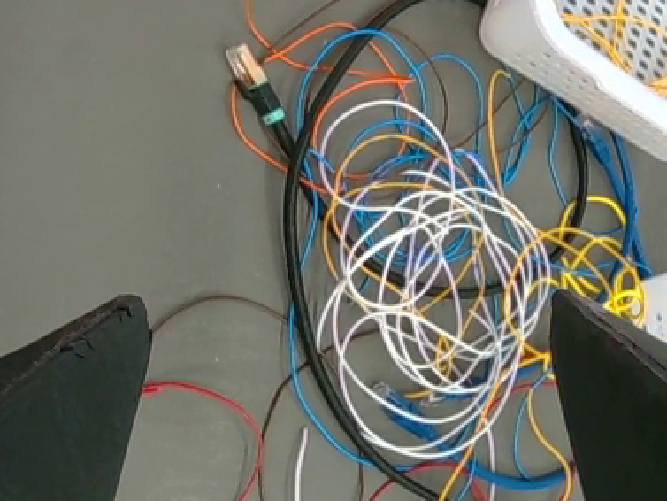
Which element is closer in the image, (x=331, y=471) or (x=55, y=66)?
(x=55, y=66)

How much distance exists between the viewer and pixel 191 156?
0.349 m

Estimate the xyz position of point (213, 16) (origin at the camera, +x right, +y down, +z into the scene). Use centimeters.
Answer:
(-6.3, -12.3, 35.8)

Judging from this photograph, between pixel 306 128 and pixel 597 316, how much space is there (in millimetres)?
263

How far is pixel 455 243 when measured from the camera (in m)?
0.423

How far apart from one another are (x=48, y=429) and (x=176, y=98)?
26.8 cm

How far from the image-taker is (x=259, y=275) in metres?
0.365

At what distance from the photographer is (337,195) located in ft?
1.223

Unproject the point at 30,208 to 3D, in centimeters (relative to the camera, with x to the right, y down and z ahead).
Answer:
(-13.6, -1.9, 31.0)

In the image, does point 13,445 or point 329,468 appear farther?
point 329,468

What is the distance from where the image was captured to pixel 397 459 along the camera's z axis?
0.404 metres

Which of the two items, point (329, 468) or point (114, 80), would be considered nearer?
point (114, 80)

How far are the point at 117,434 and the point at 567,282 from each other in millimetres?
400

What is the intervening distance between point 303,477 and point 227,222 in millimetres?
142

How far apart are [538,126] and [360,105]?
0.150 m

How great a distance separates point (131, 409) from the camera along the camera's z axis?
140mm

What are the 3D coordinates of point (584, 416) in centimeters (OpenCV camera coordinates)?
(4.6, 3.1, 12.7)

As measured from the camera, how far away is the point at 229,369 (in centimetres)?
35.5

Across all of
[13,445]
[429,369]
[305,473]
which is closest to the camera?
[13,445]

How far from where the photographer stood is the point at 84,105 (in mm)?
324

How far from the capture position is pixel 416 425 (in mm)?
402

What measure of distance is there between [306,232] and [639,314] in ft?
0.876

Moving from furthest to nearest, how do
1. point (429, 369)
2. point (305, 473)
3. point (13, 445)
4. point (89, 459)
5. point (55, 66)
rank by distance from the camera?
1. point (429, 369)
2. point (305, 473)
3. point (55, 66)
4. point (89, 459)
5. point (13, 445)
